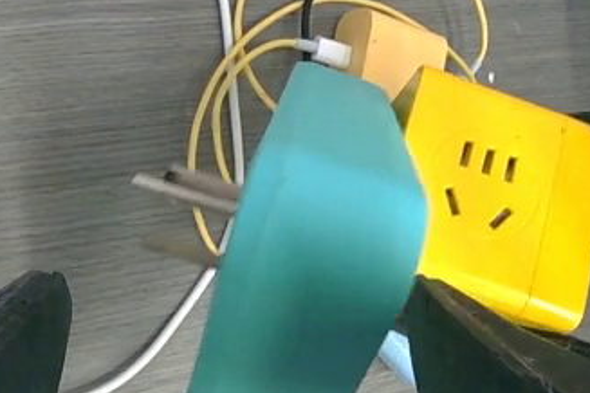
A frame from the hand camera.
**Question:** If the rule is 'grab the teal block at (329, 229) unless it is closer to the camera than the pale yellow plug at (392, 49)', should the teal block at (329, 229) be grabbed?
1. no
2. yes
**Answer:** 1

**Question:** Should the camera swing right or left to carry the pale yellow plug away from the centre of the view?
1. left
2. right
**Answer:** 1

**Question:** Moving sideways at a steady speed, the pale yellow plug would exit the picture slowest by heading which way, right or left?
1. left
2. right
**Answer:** 1

